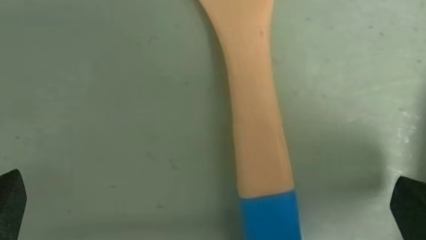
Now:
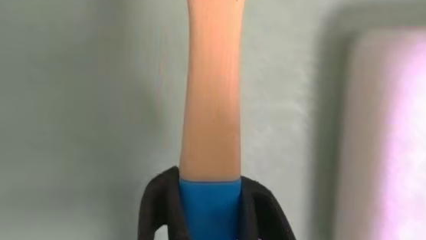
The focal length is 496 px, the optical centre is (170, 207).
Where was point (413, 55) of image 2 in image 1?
out of view
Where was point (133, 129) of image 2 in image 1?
[201, 182]
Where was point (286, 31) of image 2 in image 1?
[386, 84]
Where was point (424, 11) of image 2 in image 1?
out of view
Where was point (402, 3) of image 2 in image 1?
out of view
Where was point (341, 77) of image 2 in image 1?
out of view
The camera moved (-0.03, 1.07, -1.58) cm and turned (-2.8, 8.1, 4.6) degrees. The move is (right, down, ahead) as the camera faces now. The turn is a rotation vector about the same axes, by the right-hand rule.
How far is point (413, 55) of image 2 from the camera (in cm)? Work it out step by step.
Match in image 1: out of view, so can't triangulate
Depth by eye ~ 12.9 cm
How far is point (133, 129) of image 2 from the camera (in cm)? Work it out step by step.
Match in image 1: (201, 182)
Lens distortion: small
Corrected for the turn = (201, 182) rotated by (2.8, -8.1, -4.6) degrees = (128, 158)
Parallax in y = 158 - 129 = 29 px
Pixels from centre = 158 - 207 = -49 px
Depth = (focal length * move down - pixels from centre * move ahead) / parallax = (496 * 1.07 - (-49) * (-1.58)) / 29 = (530.72 - 77.42) / 29 = 453.3 / 29 = 15.6 cm
